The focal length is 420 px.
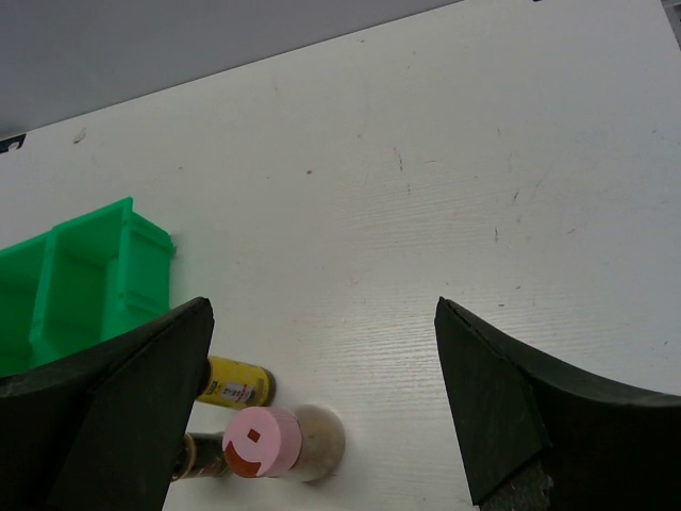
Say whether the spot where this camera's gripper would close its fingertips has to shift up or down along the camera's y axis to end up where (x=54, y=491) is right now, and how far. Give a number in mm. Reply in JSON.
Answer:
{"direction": "down", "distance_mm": 22}

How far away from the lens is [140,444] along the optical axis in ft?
0.307

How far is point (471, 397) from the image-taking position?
0.369 ft

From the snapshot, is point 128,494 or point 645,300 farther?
point 645,300

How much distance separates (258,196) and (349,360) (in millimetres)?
238

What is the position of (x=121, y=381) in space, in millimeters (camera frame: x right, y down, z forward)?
(-45, 25, 85)

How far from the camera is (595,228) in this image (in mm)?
362

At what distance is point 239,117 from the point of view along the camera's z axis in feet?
1.910

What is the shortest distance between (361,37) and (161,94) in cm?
34.1

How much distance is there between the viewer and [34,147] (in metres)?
0.749

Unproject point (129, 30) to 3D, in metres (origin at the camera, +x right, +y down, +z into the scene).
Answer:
(-0.298, -0.326, 0.580)

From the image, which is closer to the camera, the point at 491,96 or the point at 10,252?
the point at 491,96

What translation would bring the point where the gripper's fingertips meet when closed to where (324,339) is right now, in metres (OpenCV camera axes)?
(-0.010, 0.060, 0.264)

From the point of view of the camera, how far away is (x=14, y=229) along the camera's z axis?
2.212 feet

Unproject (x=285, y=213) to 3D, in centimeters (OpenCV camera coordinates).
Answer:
(-6.5, -5.7, 48.9)

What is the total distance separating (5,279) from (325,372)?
458mm

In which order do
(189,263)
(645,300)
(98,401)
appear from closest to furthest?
(98,401), (645,300), (189,263)

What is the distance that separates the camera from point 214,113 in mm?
606

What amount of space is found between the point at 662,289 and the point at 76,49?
785 mm

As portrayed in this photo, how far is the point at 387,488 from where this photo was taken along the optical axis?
1.125 ft

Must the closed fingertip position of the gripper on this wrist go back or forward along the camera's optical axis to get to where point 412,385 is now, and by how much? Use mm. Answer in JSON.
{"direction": "forward", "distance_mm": 218}

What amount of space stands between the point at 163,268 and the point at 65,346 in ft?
0.442

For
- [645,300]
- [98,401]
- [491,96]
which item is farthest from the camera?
[491,96]

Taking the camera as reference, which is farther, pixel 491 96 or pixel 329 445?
pixel 491 96

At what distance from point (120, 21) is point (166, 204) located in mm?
262

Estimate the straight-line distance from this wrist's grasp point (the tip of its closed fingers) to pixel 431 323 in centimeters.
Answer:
25.3

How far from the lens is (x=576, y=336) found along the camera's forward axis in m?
0.336
